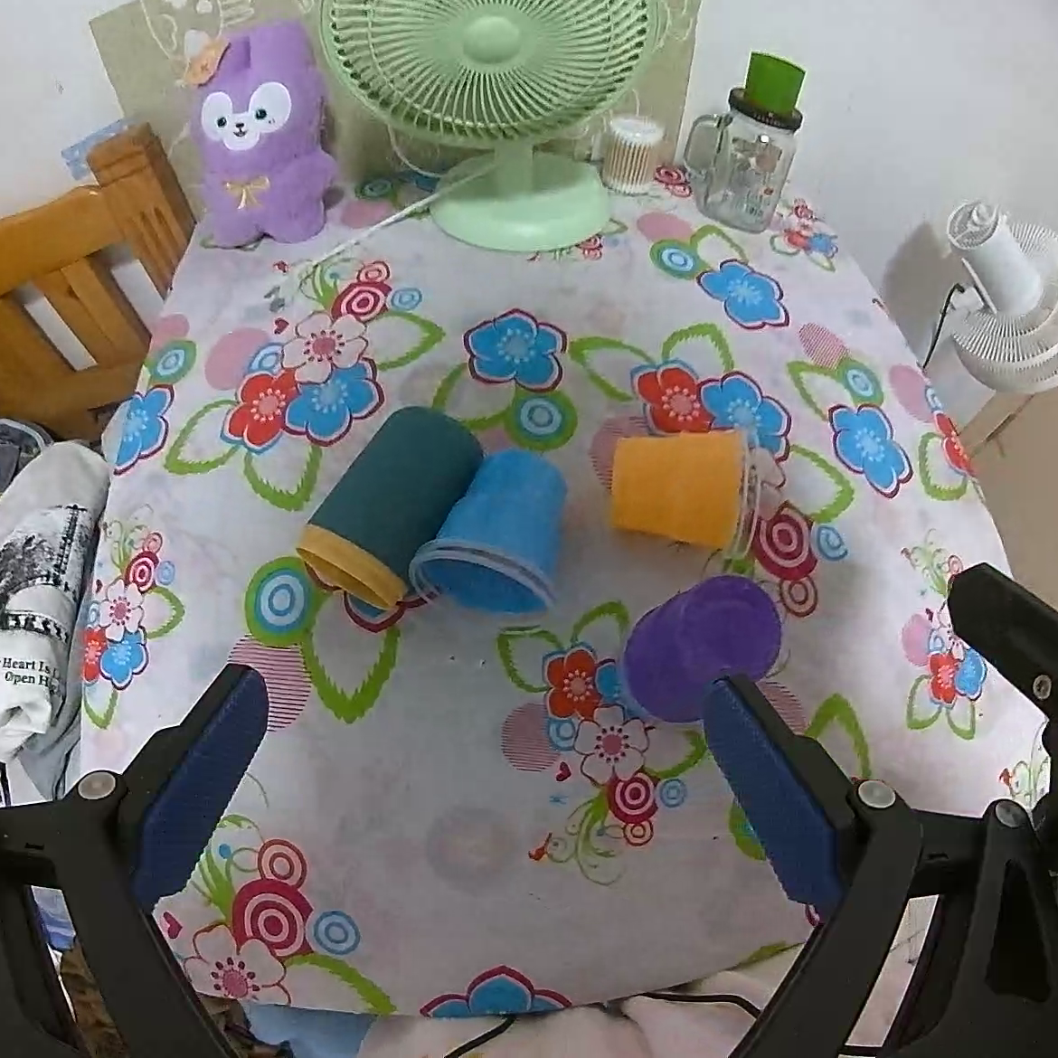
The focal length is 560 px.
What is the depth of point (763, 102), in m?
0.349
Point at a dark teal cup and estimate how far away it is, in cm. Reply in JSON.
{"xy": [391, 505], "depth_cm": 28.8}
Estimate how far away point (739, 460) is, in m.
0.275
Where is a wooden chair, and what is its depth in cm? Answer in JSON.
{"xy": [23, 316], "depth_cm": 54.5}
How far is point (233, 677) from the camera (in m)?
0.101
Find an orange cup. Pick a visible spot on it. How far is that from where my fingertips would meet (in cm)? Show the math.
Where the fingertips would meet: at (480, 657), depth ≈ 13.1 cm
Orange cup: at (676, 491), depth ≈ 28.5 cm
Ahead = object depth − fingertip depth = 28.5 − 13.1 = 15.4 cm
Right of the fingertips ≈ 10.5 cm
Down from the fingertips ≈ -4.6 cm
Distance = √(ahead² + right² + down²) = √(15.4² + 10.5² + (-4.6)²) = 19.2 cm
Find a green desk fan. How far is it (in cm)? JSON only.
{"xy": [491, 54], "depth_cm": 25.4}
